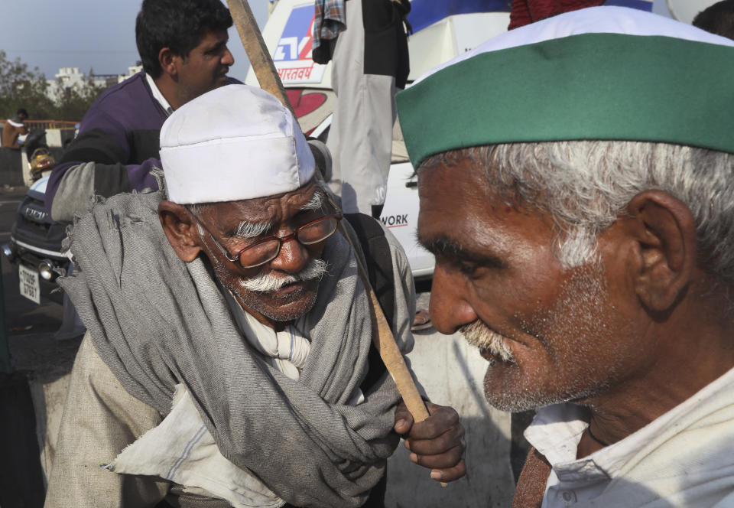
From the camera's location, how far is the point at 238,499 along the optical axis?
6.62ft

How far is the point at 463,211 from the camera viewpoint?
3.93 feet

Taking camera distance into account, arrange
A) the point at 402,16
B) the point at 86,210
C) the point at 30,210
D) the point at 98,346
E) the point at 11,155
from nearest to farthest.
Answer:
the point at 98,346, the point at 86,210, the point at 402,16, the point at 30,210, the point at 11,155

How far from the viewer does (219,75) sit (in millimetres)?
3244

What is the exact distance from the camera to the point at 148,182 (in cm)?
261

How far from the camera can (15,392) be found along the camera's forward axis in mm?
2824

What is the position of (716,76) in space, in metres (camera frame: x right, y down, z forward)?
(0.57, -0.29, 1.04)

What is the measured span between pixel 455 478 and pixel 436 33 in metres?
6.02

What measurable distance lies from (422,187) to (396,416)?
1225 millimetres

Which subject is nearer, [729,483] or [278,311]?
[729,483]

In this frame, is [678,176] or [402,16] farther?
[402,16]

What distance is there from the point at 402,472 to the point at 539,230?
2.96 meters

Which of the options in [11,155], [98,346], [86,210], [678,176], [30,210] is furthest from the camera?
[11,155]

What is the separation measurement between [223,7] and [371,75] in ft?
3.70

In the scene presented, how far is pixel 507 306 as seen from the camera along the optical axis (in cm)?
121

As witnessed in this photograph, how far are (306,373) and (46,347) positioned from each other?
1.72 metres

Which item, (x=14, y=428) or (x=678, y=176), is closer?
(x=678, y=176)

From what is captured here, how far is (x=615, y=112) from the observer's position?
3.39 feet

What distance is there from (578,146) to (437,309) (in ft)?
1.50

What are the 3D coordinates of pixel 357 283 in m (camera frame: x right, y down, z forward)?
(-0.03, 0.11, 2.29)

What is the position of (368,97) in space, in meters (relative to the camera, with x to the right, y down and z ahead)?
(0.01, -1.01, 4.09)

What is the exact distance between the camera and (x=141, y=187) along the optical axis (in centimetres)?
260

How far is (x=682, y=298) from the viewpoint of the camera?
1.11m
